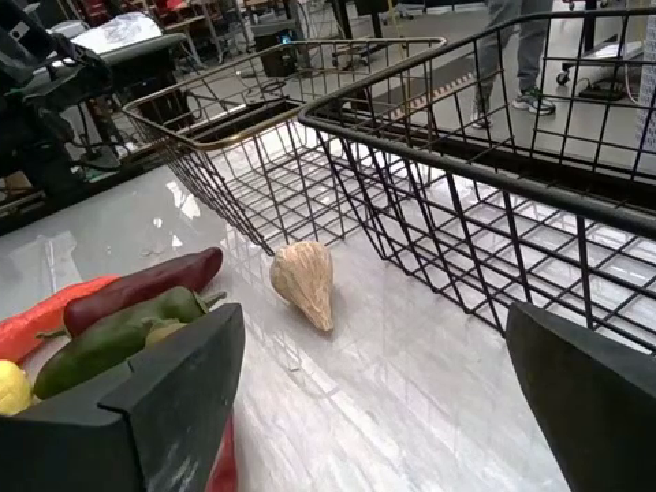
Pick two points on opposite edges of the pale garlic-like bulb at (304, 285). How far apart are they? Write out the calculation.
Physical size ~ 4.3 cm
Edge pixels: (272, 287), (332, 285)
Size in the image = sqrt((332 - 272)**2 + (287 - 285)**2) = 60 px
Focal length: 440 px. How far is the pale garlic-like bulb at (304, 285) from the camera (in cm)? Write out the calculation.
Distance = focal length * physical size / size in the image = 440 * 4.3 / 60 = 31.5 cm
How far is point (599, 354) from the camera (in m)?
0.076
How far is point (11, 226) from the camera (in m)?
0.619
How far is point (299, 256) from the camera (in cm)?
31.2
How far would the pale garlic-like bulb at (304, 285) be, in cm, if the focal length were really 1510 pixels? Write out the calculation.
Distance = focal length * physical size / size in the image = 1510 * 4.3 / 60 = 108.2 cm
